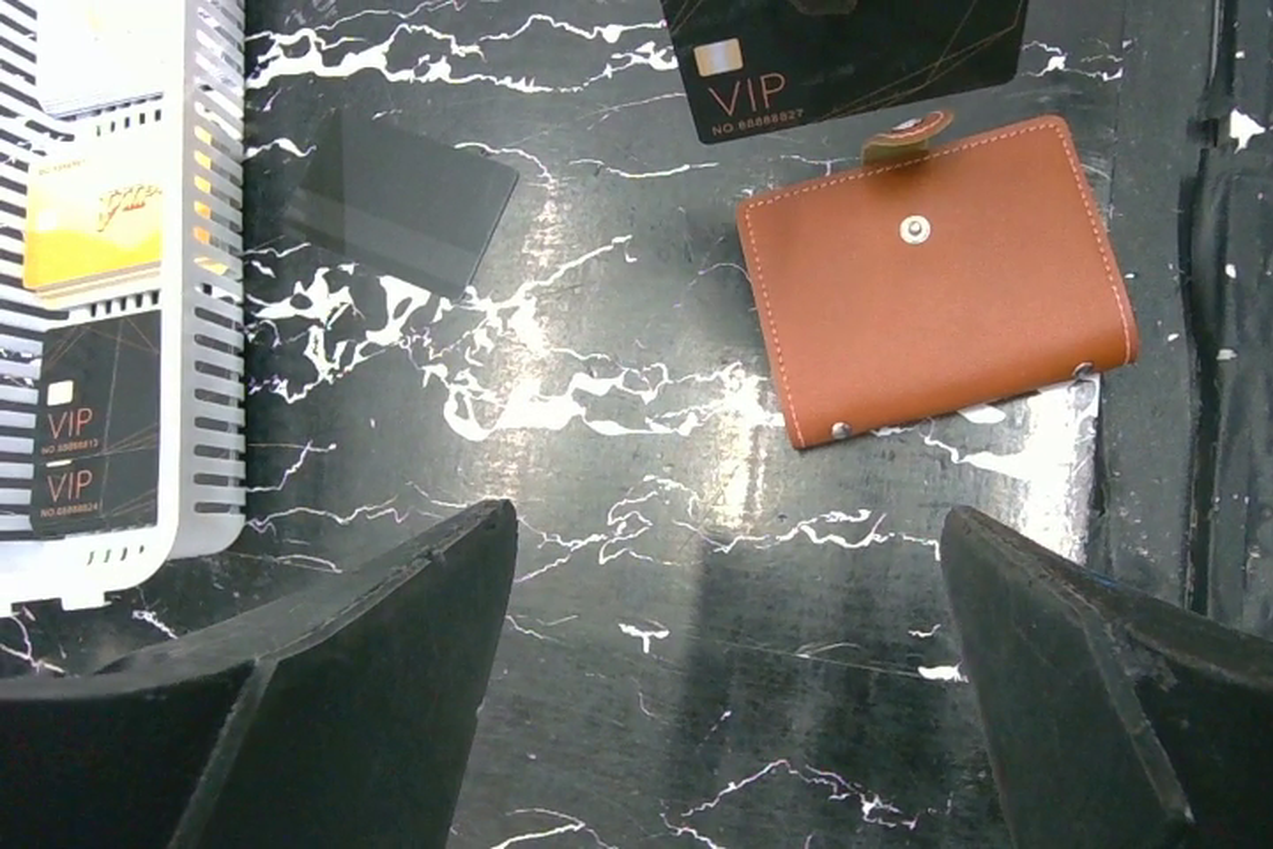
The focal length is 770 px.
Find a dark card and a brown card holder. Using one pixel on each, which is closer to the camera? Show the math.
Dark card: at (789, 62), depth ≈ 18.8 cm
Brown card holder: at (945, 301), depth ≈ 22.6 cm
Compare the depths: 18.8 < 22.6
Answer: dark card
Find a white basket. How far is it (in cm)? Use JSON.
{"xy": [211, 522], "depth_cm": 25.6}
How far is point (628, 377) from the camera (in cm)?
26.0
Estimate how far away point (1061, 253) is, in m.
0.22
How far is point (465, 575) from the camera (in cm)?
12.5
